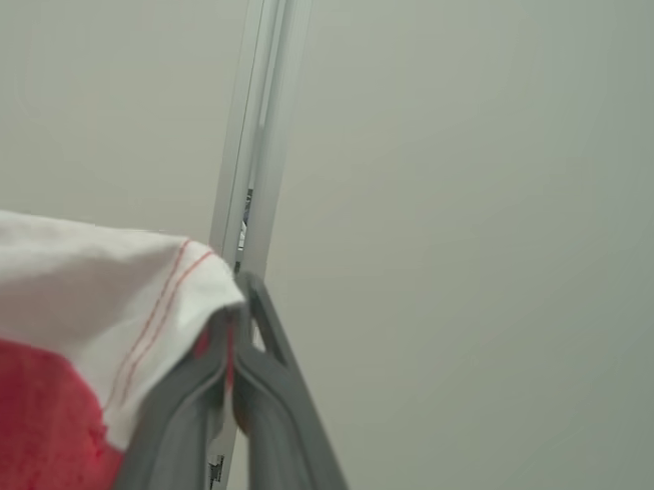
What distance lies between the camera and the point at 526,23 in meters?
0.618

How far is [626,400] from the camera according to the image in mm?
605

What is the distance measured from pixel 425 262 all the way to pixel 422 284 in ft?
0.085

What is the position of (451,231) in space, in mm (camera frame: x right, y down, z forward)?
(139, -16, 612)

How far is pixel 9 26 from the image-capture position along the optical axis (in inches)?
23.68

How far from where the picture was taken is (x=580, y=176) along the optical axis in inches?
24.13

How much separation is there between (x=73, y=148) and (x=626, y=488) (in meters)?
0.764

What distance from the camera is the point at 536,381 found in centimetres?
60.6

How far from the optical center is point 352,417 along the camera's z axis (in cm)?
60.5

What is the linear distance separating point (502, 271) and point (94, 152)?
51.9 centimetres

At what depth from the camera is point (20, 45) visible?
0.602 metres

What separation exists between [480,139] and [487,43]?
0.113 metres

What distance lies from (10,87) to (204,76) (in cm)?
27.4

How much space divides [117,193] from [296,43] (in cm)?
29.5

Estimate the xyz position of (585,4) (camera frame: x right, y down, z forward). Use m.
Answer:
(0.286, -0.273, 0.618)

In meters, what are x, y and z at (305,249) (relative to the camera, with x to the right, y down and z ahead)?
(-0.028, 0.005, 0.612)

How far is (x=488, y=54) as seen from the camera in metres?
0.617

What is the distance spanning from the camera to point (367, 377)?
60.7 cm
